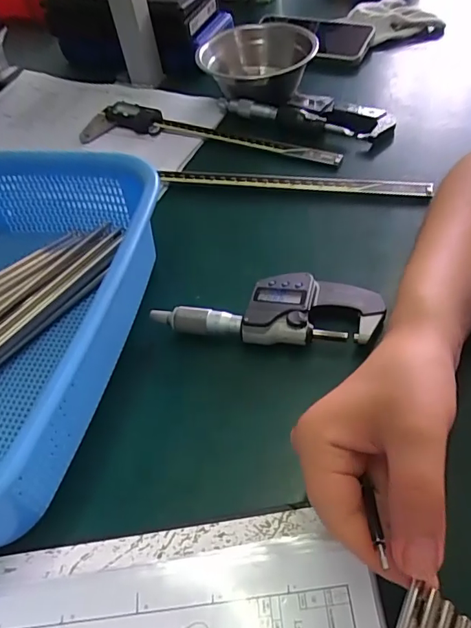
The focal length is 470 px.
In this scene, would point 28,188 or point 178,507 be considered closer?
point 178,507

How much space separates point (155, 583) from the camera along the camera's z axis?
215mm

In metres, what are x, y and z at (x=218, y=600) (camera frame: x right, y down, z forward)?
(-0.007, 0.128, 0.207)

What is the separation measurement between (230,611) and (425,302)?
0.17 metres

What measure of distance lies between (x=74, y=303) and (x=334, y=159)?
0.872 ft

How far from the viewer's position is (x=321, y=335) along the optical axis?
31.1 cm

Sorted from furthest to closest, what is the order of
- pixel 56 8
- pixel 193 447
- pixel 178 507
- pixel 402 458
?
1. pixel 56 8
2. pixel 193 447
3. pixel 178 507
4. pixel 402 458

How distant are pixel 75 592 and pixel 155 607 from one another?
0.129ft

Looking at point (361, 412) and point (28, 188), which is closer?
point (361, 412)

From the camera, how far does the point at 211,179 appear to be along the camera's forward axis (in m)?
0.44

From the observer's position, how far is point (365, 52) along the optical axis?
0.56 meters

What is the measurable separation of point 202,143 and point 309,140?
0.11 m

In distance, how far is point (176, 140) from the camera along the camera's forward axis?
20.01 inches

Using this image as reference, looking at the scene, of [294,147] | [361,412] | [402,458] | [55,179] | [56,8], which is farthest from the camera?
[56,8]

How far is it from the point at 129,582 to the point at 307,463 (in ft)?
0.33

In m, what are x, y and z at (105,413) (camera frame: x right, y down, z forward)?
(-0.086, 0.067, 0.319)

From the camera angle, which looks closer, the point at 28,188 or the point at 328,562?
the point at 328,562

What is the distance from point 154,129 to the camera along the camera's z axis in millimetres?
507

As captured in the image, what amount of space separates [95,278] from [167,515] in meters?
0.19

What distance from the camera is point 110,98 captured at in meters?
0.56

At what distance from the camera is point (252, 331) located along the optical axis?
1.022 ft

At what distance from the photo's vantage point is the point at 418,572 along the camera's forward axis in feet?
0.53

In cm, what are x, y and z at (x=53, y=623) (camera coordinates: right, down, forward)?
(-8.1, 13.9, 21.1)
